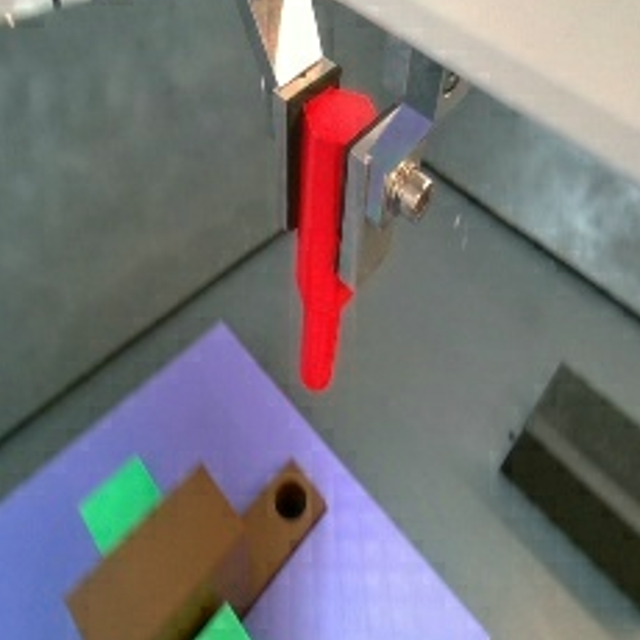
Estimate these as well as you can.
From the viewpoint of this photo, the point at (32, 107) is 0.33 meters away.
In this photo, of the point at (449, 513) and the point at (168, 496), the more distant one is the point at (449, 513).
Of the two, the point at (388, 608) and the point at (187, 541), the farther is the point at (388, 608).
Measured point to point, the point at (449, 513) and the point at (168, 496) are 0.23 meters apart.
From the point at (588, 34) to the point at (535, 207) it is 0.50 meters.
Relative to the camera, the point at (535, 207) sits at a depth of 0.51 meters.
